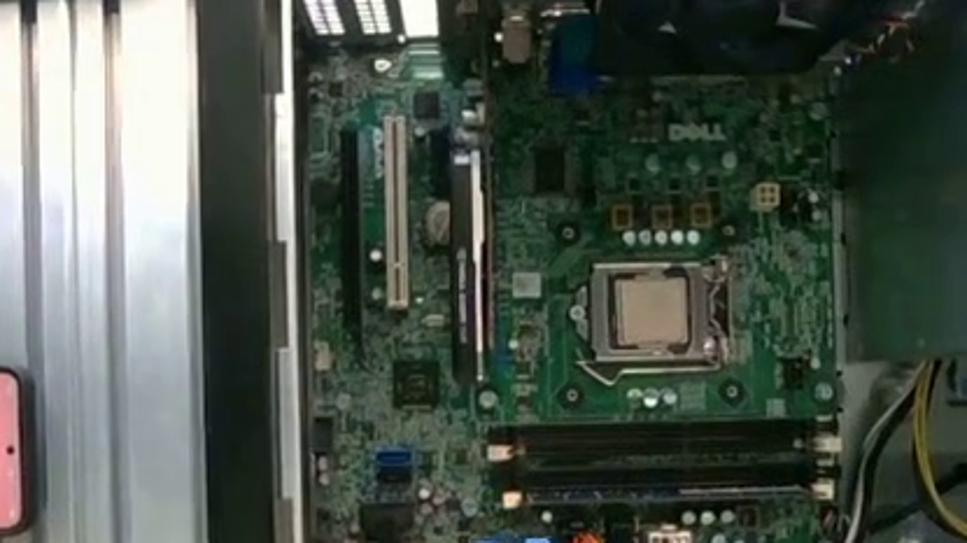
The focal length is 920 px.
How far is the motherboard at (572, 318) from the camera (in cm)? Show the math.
True span: about 20.1 cm
Edge pixels: (572, 94), (572, 530)
Span in the image = 530 - 94 = 436 px
Depth = focal length * true span / span in the image = 920 * 20.1 / 436 = 42.4 cm
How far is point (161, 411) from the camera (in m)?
0.439
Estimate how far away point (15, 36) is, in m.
0.438
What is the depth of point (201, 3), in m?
0.267
